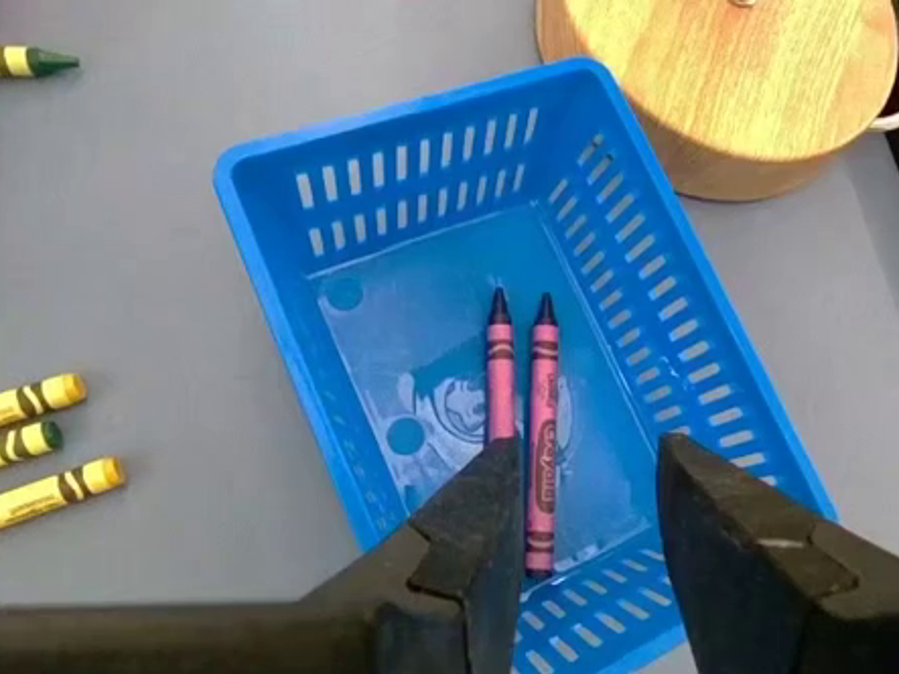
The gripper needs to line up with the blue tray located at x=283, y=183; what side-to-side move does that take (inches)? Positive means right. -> -2.9
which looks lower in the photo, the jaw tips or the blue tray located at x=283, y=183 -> the jaw tips
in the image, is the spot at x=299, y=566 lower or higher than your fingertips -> lower
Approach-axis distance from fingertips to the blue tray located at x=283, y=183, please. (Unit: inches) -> 3.2
